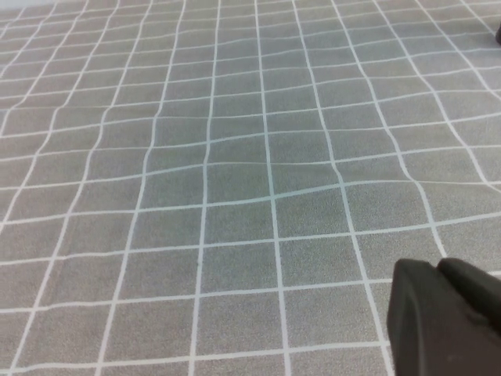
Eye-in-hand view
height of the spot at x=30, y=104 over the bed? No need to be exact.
Roughly 0.00 meters.
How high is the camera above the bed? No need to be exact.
Roughly 0.22 meters.
